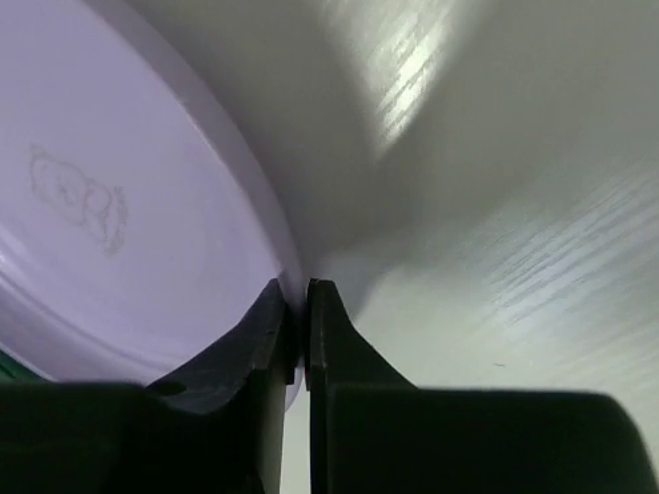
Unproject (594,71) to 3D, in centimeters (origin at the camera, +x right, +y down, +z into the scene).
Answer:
(5.3, -3.5, 10.4)

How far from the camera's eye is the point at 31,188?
0.601 feet

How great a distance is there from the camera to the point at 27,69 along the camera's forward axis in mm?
150

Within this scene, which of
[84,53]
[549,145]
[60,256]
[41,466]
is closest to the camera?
[41,466]

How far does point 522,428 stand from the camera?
33mm

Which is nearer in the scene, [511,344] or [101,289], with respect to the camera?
[511,344]

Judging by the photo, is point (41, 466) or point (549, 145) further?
point (549, 145)

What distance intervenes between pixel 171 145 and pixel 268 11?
0.155ft

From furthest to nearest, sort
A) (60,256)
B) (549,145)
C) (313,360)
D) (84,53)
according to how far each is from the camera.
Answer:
(60,256) → (84,53) → (549,145) → (313,360)

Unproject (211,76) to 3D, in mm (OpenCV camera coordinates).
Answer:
(-32, -46, 137)

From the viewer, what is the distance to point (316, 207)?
5.85 inches

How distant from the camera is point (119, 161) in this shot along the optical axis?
0.518ft

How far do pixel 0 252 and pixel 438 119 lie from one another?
19.0 centimetres

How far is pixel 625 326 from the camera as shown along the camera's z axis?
0.436 ft

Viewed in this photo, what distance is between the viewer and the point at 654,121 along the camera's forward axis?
0.104 meters

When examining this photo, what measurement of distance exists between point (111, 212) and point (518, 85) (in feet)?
0.433

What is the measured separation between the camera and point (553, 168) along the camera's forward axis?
11.8 centimetres

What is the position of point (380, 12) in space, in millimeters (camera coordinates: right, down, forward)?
(11, -52, 113)

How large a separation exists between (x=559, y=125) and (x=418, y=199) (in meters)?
0.038

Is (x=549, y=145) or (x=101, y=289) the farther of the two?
(x=101, y=289)

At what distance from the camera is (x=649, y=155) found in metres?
0.108

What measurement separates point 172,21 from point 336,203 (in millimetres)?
65

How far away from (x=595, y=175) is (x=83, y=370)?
0.212 metres
